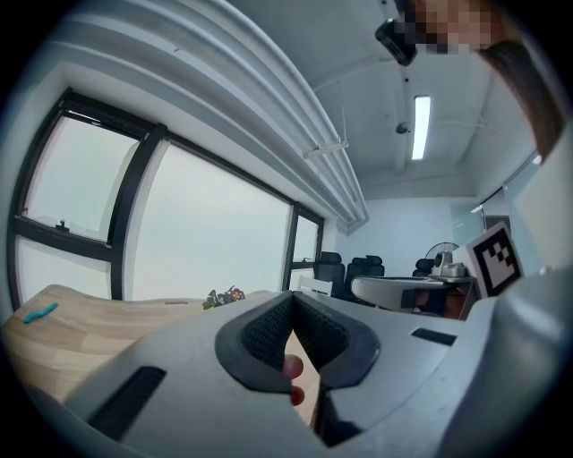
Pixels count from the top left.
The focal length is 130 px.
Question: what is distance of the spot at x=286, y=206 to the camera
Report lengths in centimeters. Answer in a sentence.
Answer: The depth of the spot at x=286, y=206 is 178.6 centimeters.

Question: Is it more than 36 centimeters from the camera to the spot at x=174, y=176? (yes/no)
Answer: Yes

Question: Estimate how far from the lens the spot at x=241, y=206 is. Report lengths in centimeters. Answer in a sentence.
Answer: In camera coordinates, the spot at x=241, y=206 has a depth of 126.1 centimeters.

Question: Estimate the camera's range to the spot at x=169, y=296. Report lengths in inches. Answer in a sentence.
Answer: The estimated depth of the spot at x=169, y=296 from the camera is 29.2 inches.

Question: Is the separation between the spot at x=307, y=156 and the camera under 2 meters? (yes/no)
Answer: Yes

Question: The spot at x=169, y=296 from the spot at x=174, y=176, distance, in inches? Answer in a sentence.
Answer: As the crow flies, the spot at x=169, y=296 to the spot at x=174, y=176 is 35.1 inches.

